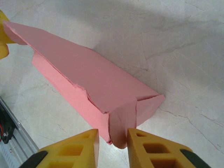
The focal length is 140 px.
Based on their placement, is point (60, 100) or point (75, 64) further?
point (60, 100)

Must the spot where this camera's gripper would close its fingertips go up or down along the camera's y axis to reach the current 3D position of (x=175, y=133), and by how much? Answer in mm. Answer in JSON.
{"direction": "down", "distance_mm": 30}

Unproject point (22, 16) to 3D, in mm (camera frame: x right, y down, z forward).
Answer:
(-260, -201, 404)

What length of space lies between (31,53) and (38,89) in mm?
105

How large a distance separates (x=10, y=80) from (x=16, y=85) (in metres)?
0.038

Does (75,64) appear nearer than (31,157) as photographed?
No

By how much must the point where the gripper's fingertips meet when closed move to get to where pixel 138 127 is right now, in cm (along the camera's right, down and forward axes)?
(4.2, 3.1, 11.5)

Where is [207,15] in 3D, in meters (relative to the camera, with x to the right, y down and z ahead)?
(0.120, -0.086, 0.168)

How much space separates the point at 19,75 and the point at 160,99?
40.1 centimetres

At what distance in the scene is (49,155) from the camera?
0.199 ft

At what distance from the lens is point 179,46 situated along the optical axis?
0.183 meters

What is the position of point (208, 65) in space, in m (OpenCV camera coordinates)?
(0.119, -0.023, 0.165)

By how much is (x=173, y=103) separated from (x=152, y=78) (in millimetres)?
44

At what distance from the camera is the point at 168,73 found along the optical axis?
0.189m

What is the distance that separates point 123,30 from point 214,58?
0.444ft

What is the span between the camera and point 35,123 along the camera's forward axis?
1.131ft

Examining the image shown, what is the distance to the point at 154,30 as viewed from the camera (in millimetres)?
201

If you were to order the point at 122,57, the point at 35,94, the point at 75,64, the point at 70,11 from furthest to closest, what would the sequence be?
the point at 35,94
the point at 70,11
the point at 122,57
the point at 75,64

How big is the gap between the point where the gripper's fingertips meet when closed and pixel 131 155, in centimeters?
2.1

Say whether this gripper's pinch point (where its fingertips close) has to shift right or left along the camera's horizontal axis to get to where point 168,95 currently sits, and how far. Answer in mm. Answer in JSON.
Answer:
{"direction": "right", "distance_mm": 78}

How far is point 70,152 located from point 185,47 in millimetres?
181

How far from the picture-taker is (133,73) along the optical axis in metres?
0.215

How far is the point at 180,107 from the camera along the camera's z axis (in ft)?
0.586

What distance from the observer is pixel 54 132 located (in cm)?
30.6

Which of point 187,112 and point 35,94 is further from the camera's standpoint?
point 35,94

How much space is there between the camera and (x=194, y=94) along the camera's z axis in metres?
0.171

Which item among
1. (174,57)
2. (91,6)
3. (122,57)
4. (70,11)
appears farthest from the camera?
(70,11)
